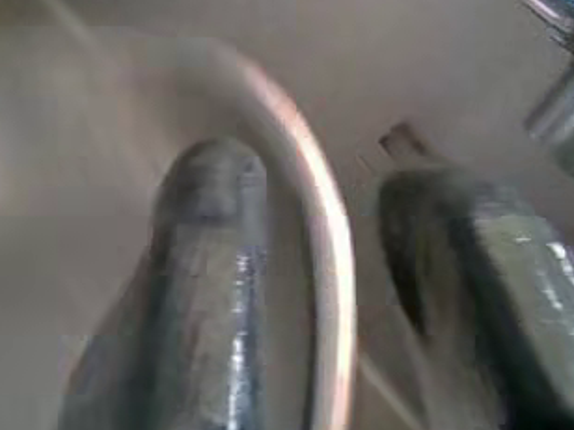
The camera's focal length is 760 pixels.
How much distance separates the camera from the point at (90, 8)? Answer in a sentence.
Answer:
I'd say 45.8cm.
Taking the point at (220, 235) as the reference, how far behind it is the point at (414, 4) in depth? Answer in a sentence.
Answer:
The point at (414, 4) is farther by 25.2cm.
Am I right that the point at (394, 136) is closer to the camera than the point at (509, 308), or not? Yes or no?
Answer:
No.
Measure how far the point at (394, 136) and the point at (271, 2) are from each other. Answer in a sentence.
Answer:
That's roughly 9.2cm.
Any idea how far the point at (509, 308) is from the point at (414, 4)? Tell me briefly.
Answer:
27.8cm
